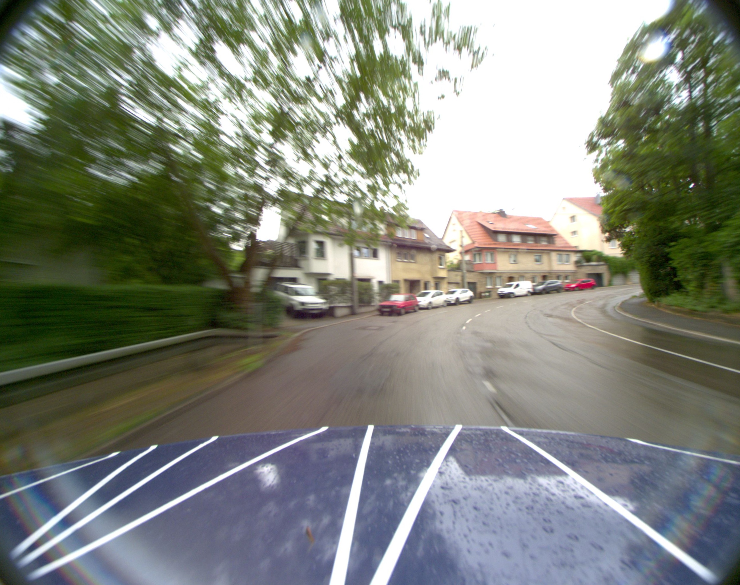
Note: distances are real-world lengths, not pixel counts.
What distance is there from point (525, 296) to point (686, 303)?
20442 mm

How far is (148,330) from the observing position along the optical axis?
6.63 meters

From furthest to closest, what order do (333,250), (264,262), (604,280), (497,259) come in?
(604,280) → (497,259) → (333,250) → (264,262)

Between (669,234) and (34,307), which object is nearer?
(34,307)

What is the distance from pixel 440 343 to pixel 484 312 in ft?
34.0

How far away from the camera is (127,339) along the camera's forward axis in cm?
623

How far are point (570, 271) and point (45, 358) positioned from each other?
47.6 m

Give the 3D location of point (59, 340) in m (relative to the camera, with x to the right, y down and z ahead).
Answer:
(-5.93, 0.86, 4.94)

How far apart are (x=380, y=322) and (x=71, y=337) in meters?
11.2

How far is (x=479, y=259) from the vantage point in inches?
1323

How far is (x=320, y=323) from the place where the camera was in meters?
13.9

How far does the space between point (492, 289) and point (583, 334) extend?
26.4 m

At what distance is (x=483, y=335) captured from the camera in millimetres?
9349

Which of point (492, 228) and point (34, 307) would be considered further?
point (492, 228)

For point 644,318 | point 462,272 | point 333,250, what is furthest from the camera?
point 462,272

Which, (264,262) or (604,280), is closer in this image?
(264,262)

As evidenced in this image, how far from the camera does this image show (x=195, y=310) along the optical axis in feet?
27.2

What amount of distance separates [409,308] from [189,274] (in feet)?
42.8

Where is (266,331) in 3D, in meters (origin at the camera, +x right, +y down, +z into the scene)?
(-4.09, 1.39, 10.11)

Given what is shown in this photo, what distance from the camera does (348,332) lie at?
11116mm

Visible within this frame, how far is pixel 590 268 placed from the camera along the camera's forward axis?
121ft

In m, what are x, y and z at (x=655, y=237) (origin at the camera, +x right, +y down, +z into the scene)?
(14.71, -3.01, 13.48)

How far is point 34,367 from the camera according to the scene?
4622 millimetres
